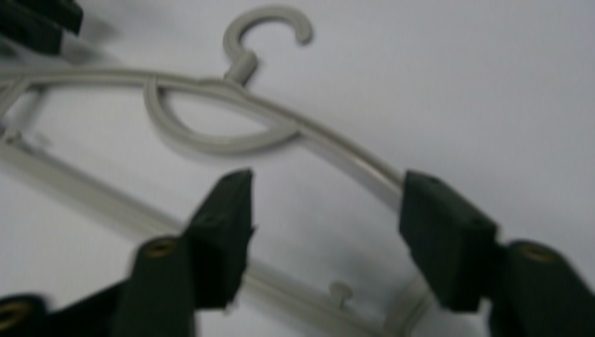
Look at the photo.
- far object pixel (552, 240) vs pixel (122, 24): pixel (122, 24)
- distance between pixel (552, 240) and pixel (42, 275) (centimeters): 26.0
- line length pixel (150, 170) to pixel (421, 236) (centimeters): 16.4
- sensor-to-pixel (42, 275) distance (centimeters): 16.7
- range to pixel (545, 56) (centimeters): 18.5
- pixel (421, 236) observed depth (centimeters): 8.6
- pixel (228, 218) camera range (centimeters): 7.3
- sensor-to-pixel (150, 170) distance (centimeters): 18.9
